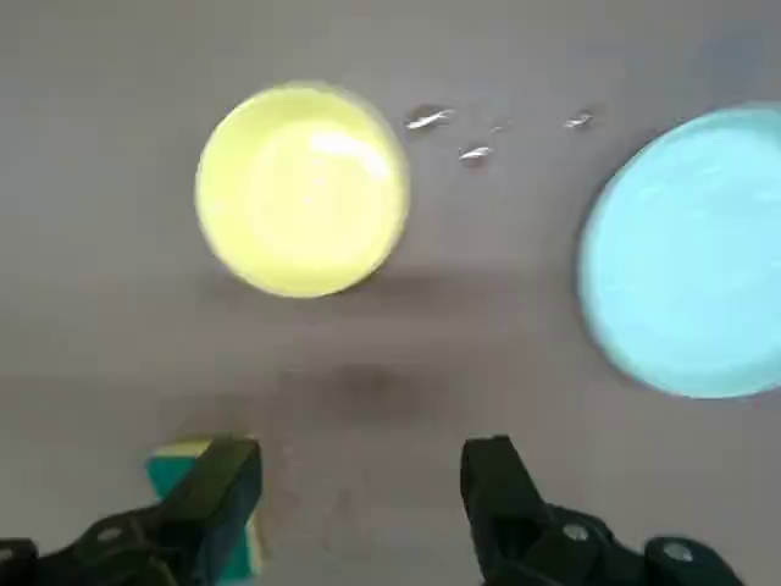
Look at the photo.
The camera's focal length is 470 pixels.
[request] Would you say the small yellow dish located at 302,183 is wider than 10 inches? Answer yes or no.
[reply] no
[request] What's the depth to the sponge located at 172,460? Give it in inches. Reply in plain English.
[reply] 12.9 inches, roughly.
